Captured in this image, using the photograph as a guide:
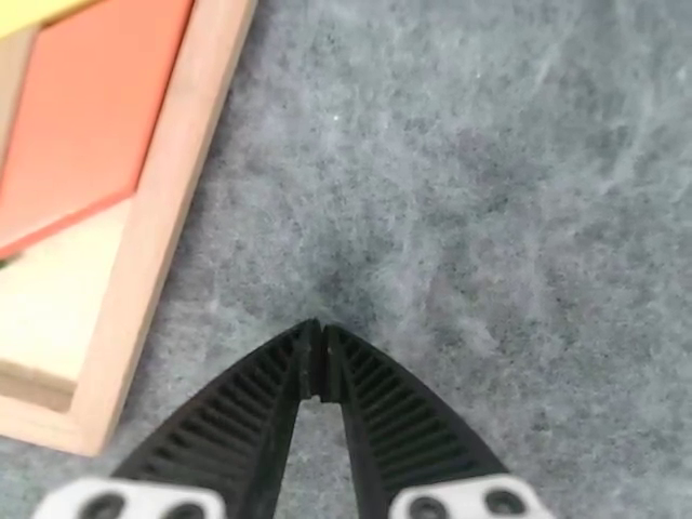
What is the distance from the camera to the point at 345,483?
0.432 ft

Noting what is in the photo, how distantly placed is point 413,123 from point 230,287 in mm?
59

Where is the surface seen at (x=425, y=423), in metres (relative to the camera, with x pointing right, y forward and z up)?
(0.013, 0.092, -0.031)

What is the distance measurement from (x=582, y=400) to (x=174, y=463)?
105mm

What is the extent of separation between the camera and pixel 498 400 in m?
0.131

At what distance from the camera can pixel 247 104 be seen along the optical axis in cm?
11.3

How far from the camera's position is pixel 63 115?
102 mm

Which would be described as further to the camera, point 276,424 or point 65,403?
point 65,403

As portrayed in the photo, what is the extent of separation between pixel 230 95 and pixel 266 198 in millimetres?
24

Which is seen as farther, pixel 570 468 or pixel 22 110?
pixel 570 468

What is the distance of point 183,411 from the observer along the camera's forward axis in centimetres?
9.2

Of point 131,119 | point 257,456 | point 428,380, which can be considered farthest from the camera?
point 428,380

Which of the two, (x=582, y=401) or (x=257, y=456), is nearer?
(x=257, y=456)

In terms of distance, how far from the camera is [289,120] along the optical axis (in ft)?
0.374

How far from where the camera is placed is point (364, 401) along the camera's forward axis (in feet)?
0.322

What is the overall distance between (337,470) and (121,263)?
0.251 feet

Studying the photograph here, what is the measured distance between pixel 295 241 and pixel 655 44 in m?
0.098

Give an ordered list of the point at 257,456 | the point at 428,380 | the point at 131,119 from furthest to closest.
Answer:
the point at 428,380 → the point at 131,119 → the point at 257,456

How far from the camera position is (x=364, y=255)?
0.398 feet

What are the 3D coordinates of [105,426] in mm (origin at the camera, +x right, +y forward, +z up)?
(-59, 115, -39)

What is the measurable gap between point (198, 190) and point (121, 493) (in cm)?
6.7

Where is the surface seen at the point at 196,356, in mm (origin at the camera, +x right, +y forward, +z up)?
(-40, 123, -24)

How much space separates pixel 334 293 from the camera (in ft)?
0.402
